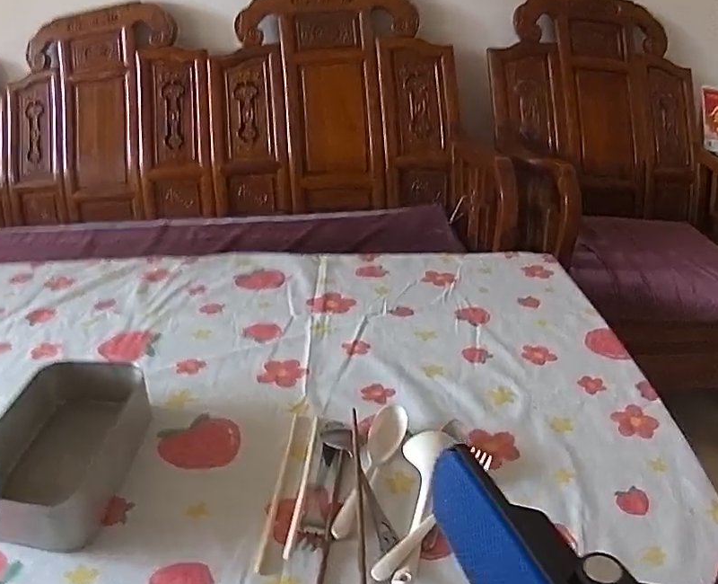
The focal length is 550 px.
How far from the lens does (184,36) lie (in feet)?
4.83

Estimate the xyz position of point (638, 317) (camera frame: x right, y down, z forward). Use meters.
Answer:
(0.558, 0.046, 0.990)

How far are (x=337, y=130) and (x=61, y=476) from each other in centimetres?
125.0

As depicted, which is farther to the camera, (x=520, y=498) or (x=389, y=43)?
(x=389, y=43)

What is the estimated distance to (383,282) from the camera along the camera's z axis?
832mm

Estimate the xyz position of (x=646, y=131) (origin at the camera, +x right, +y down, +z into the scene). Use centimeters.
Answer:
(89.7, -46.5, 146.4)

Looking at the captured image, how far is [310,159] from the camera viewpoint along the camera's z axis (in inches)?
59.39

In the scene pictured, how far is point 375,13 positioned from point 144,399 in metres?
1.31

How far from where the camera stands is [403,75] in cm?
146.0

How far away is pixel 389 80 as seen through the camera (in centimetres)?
146.3

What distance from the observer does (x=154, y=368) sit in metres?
0.60

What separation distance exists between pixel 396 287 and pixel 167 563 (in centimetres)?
53.9

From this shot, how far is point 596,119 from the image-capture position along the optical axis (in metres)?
1.47

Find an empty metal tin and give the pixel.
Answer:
(74, 459)

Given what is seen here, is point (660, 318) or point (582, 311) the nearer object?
point (582, 311)

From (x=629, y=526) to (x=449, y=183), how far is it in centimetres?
122.3

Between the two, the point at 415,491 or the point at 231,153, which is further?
the point at 231,153

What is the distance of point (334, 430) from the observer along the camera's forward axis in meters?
0.50
